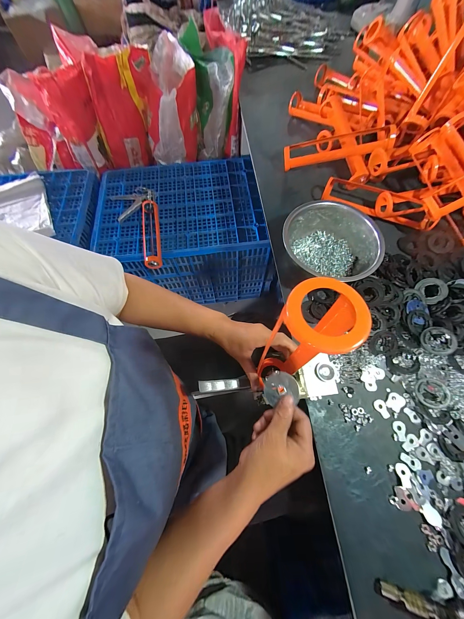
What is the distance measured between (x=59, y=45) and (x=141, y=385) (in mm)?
1265

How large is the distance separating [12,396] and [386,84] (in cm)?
99.6

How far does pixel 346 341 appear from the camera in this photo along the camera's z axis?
0.131m

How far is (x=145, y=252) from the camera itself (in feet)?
2.350

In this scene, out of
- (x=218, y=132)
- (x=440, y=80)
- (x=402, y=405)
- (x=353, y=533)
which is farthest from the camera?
(x=218, y=132)

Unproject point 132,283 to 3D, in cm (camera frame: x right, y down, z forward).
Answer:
(-18.1, -4.7, 39.8)

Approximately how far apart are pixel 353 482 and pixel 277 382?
205 millimetres

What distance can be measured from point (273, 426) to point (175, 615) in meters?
0.228

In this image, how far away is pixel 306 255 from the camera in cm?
48.0

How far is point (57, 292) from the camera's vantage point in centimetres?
21.3

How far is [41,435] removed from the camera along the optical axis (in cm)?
16.6

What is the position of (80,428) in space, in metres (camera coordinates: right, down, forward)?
(-0.133, 0.104, 0.192)

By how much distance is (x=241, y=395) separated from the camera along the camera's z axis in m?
0.839

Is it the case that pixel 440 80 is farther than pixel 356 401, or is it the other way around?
pixel 440 80

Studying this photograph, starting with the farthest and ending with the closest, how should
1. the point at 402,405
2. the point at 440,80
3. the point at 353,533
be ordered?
1. the point at 440,80
2. the point at 402,405
3. the point at 353,533

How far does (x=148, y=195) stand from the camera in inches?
31.18

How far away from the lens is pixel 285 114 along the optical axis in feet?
2.312

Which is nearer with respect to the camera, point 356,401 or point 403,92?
point 356,401

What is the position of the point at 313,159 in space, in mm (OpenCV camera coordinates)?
(200, -368, 539)

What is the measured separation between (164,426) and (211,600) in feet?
1.596

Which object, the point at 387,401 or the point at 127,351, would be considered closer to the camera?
the point at 127,351

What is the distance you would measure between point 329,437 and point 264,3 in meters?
1.417

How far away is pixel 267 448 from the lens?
0.256 metres
